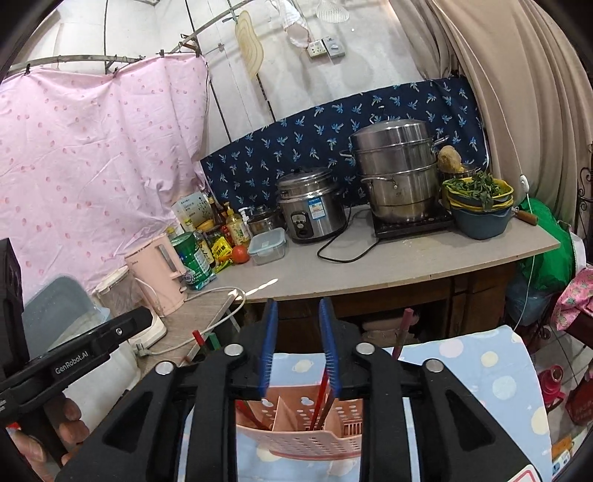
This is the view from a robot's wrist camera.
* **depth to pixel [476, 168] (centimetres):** 68.4
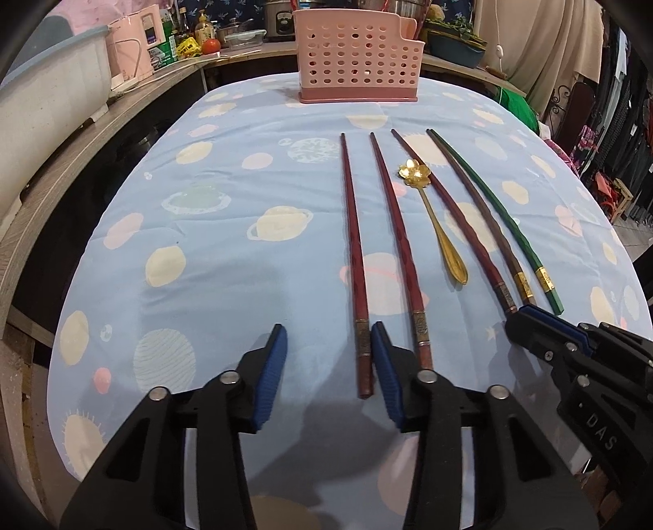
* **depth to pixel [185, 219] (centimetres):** 17.4
